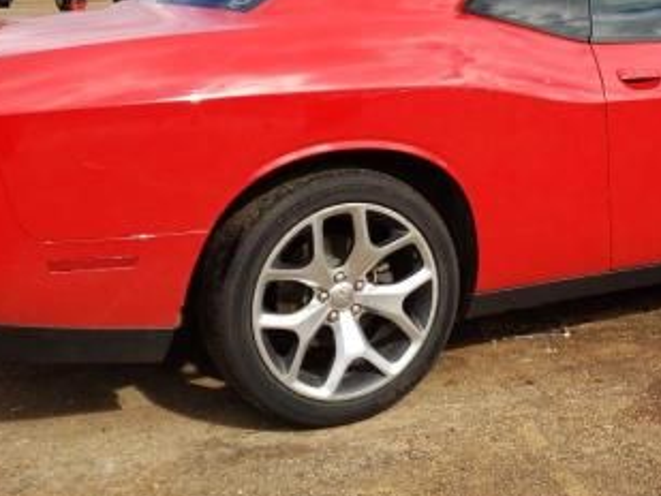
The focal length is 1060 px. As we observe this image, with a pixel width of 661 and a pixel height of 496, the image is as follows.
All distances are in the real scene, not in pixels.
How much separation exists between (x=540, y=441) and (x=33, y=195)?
1550mm

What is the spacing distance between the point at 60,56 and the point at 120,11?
0.83 meters

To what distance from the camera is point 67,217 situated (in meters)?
2.85

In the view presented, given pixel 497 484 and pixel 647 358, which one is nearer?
pixel 497 484

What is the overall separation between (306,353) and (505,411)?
0.64 m

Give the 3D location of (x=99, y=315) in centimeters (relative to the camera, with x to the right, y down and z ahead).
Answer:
(-61, 18, 297)

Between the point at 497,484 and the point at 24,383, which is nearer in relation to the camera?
the point at 497,484

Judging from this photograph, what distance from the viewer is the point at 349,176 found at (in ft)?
9.98

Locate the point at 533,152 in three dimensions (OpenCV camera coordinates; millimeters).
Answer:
(633, -295, 3241)

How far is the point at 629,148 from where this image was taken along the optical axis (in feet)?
11.0

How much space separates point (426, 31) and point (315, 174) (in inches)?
22.5

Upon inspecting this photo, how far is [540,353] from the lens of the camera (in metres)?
3.72

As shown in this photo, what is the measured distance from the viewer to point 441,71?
311cm

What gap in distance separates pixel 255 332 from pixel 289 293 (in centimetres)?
18

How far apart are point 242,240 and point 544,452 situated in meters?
1.04

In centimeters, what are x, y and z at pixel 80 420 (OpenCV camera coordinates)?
(-74, 51, 336)

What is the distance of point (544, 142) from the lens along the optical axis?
325 centimetres

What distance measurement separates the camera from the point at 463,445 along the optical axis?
10.1ft

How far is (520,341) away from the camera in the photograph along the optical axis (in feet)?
12.6

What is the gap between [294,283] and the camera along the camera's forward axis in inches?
123
